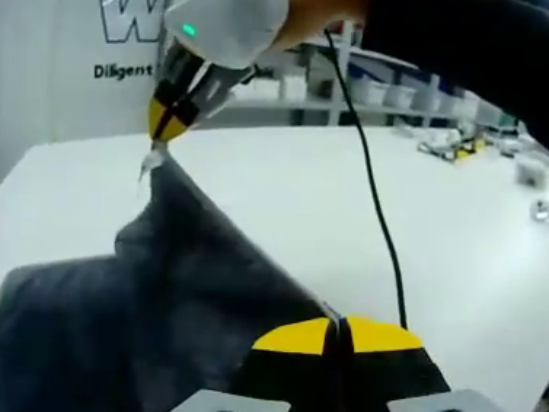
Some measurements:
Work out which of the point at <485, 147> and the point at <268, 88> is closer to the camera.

The point at <485, 147> is closer to the camera.

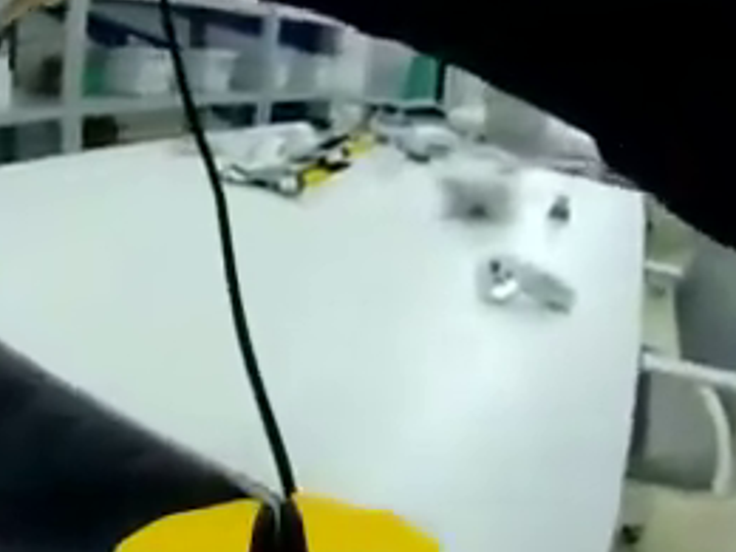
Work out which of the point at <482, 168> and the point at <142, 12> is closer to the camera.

The point at <482, 168> is closer to the camera.

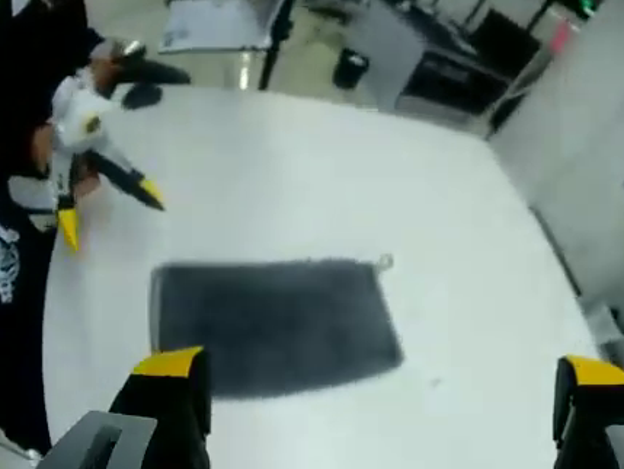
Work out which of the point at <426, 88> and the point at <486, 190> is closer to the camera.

The point at <486, 190> is closer to the camera.

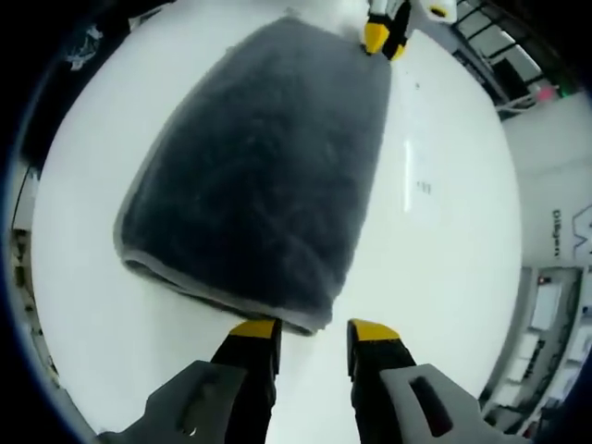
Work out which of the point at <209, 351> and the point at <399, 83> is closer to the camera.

The point at <209, 351> is closer to the camera.

